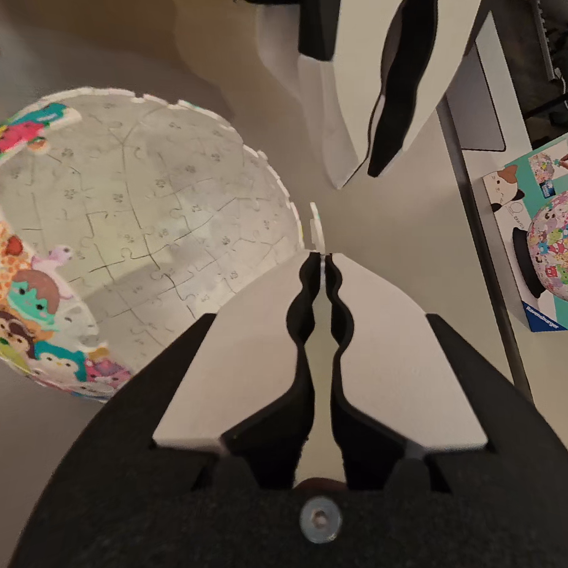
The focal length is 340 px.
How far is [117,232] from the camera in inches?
4.16

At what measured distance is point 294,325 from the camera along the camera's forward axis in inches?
3.71

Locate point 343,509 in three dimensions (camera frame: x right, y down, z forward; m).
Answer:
(0.009, 0.033, 0.049)

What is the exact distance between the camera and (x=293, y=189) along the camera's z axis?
0.277 meters

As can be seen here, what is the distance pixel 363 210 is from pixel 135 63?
7.89 inches

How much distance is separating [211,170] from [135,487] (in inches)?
4.87

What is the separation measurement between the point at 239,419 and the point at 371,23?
11.4 centimetres

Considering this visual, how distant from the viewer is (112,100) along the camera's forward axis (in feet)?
0.384

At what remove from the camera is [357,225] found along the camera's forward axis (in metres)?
0.295

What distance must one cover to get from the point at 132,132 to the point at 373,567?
0.133 metres

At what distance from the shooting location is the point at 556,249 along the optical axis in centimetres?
32.0

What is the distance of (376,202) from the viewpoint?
308mm

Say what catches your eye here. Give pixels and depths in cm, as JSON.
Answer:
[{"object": "half-built puzzle ball", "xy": [116, 230], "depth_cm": 10.6}]

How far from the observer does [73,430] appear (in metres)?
0.197

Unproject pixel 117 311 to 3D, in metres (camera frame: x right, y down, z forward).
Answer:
(-0.046, 0.008, 0.103)
